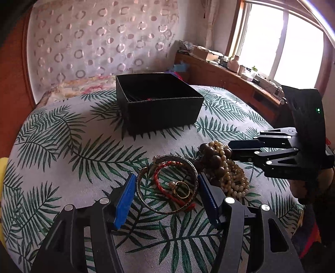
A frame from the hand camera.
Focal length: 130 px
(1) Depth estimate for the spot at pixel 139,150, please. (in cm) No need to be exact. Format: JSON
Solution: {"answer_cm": 17}
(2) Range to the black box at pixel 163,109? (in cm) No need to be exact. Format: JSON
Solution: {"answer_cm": 18}
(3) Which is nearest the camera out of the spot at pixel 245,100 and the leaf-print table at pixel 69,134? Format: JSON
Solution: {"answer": "leaf-print table at pixel 69,134"}
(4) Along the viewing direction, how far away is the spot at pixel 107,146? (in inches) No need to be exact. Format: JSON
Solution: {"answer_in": 7}
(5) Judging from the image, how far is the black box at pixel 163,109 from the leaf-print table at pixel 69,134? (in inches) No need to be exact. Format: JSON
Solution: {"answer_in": 6}
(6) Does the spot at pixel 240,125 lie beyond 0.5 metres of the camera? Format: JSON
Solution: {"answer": false}
